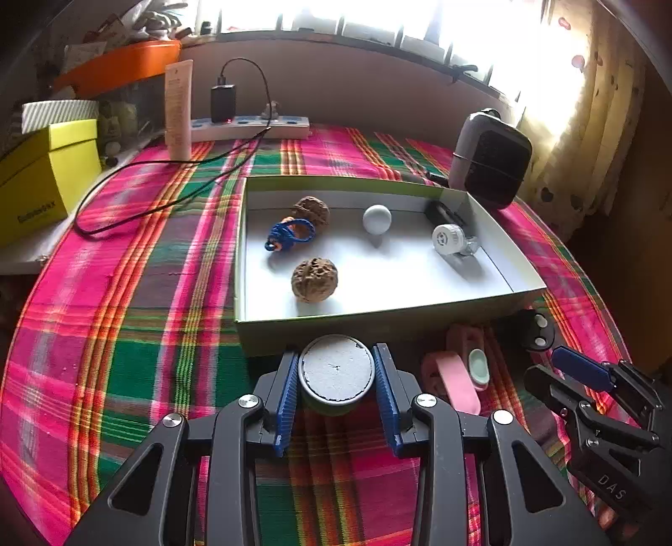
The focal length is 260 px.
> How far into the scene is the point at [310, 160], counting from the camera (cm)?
~31.5 cm
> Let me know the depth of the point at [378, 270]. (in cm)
~19.7 cm
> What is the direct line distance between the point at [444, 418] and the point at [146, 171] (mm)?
~400 mm
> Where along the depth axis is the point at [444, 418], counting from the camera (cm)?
~6.7 cm
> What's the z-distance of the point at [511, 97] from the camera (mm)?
~485 mm
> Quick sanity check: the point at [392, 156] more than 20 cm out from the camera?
yes
